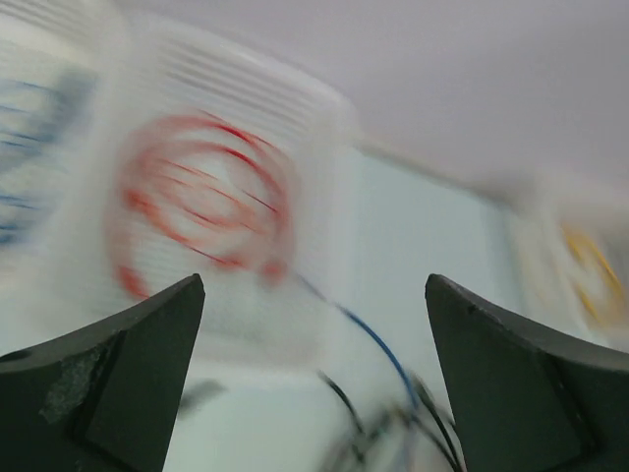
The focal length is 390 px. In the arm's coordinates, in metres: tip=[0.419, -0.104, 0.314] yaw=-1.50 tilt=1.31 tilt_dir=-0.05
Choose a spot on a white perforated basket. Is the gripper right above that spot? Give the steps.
White perforated basket: at (262, 333)
Spot straight below the gripper: (197, 357)
Gap right in the picture ~ 0.070 m
Gap up in the picture ~ 0.029 m
Picture right, in the arm's axes = (cos(yaw), sin(yaw)) = (cos(-1.50), sin(-1.50)) = (0.071, -0.997)
Picture up, in the arm's axes = (-sin(yaw), cos(yaw)) = (0.997, 0.071)
Move = gap right * picture right + gap up * picture up = 0.070 * (0.071, -0.997) + 0.029 * (0.997, 0.071) = (0.034, -0.068) m
Goal = tip + move = (0.419, -0.104) + (0.034, -0.068) = (0.453, -0.172) m
Length of the move = sqrt(0.034**2 + (-0.068)**2) = 0.076 m
Lined up (within 0.02 m)? 0.076 >= 0.02, so no
